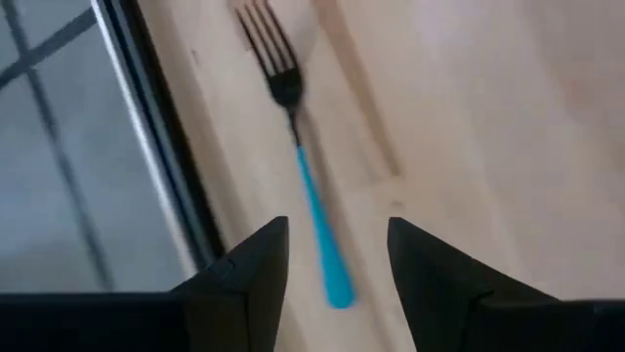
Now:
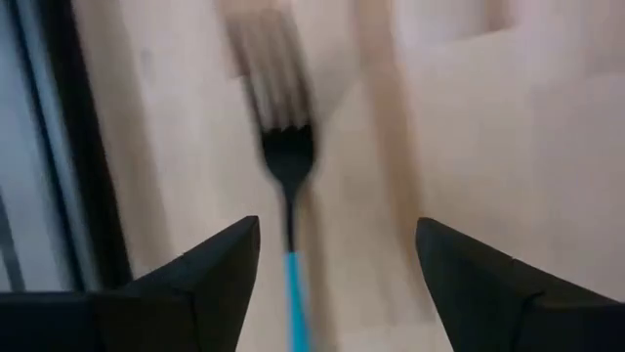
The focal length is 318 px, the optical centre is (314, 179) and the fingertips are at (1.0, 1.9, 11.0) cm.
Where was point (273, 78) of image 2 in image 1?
[269, 42]
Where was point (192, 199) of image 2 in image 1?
[235, 132]
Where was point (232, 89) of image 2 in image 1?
[248, 59]
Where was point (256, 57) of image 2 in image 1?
[256, 30]
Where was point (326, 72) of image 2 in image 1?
[299, 32]
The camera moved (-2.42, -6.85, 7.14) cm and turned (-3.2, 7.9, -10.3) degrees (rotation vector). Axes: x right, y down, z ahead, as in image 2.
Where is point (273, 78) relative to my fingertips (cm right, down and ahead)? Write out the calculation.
Same point in image 1: (269, 42)
Lens distortion: small
Corrected for the turn = (269, 42) rotated by (3.2, -7.9, 10.3) degrees = (250, 6)
Disparity in y = 6 - 78 = -72 px
Pixels from centre = 6 - 179 = -173 px
Depth = (focal length * move down - pixels from centre * move ahead) / disparity = (318 * (-6.85) - (-173) * 7.14) / (-72) = (-2178.3 - (-1235.22)) / (-72) = -943.08 / (-72) = 13.1 cm
Right of the camera = (x - centre x) * depth / focal length = (273 - 314) * 13.1 / 318 = -1.7 cm
Down from the camera = (y - centre y) * depth / focal length = (78 - 179) * 13.1 / 318 = -4.2 cm
Offset = (right, down, depth) - fingertips = (-1.7, -4.2, 13.1) - (1.0, 1.9, 11.0) = (-2.7, -6.1, 2.1) cm
Would the fingertips close on that exact spot? no
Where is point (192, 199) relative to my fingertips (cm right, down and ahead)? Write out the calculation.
Same point in image 1: (235, 132)
Lens distortion: small
Corrected for the turn = (235, 132) rotated by (3.2, -7.9, 10.3) degrees = (198, 93)
Disparity in y = 93 - 199 = -106 px
Pixels from centre = 93 - 179 = -86 px
Depth = (focal length * move down - pixels from centre * move ahead) / disparity = (318 * (-6.85) - (-86) * 7.14) / (-106) = (-2178.3 - (-614.04)) / (-106) = -1564.26 / (-106) = 14.8 cm
Right of the camera = (x - centre x) * depth / focal length = (192 - 314) * 14.8 / 318 = -5.7 cm
Down from the camera = (y - centre y) * depth / focal length = (199 - 179) * 14.8 / 318 = 0.9 cm
Offset = (right, down, depth) - fingertips = (-5.7, 0.9, 14.8) - (1.0, 1.9, 11.0) = (-6.7, -1.0, 3.8) cm
Would the fingertips close on that exact spot? no
